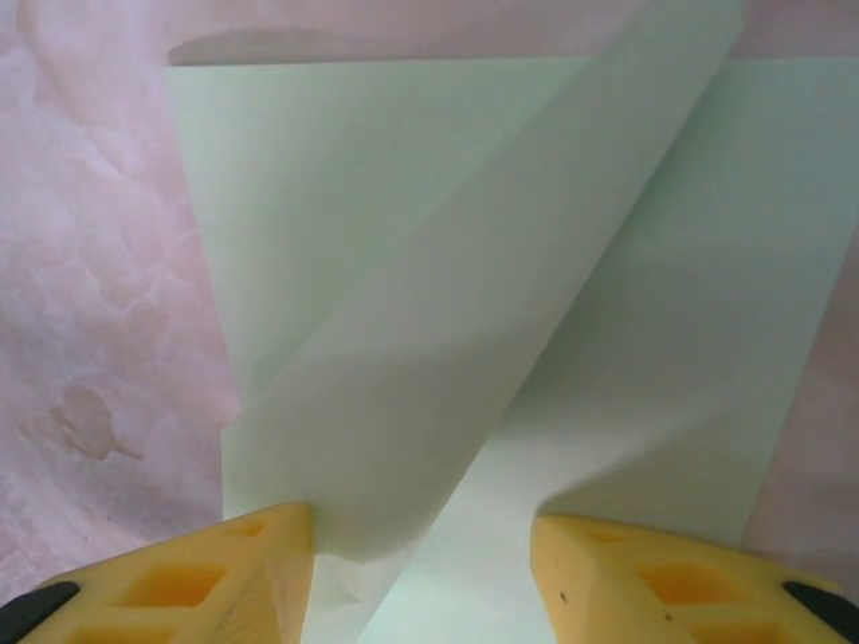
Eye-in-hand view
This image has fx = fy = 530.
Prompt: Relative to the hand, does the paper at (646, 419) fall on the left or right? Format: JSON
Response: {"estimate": "right"}

